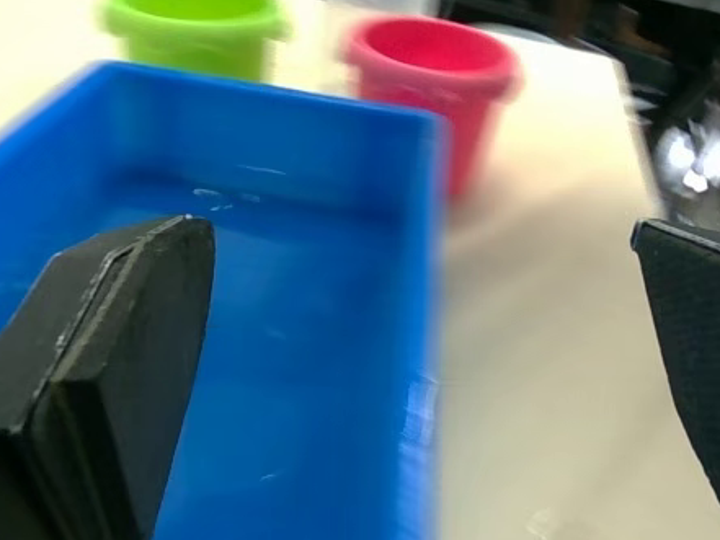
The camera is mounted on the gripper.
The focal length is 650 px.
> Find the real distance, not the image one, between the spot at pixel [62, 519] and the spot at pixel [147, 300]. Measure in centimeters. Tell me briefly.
Best guess: 2.3 cm.
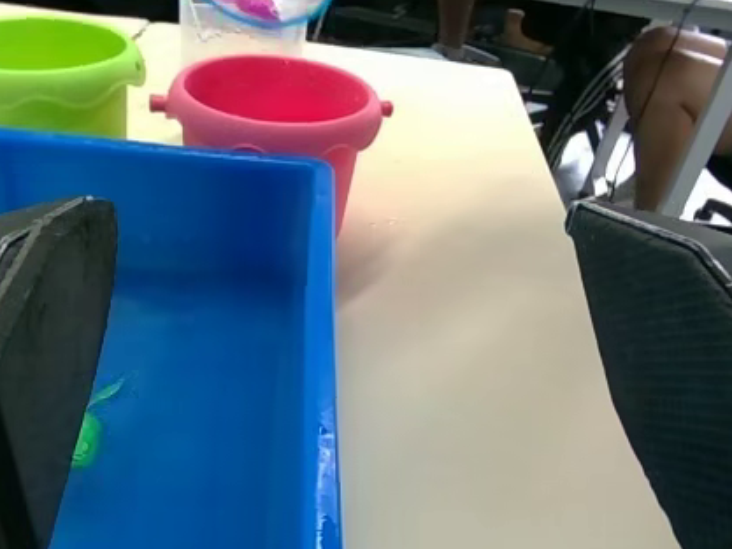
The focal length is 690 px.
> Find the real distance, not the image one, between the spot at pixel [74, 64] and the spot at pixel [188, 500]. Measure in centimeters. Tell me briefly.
Best guess: 28.5 cm.
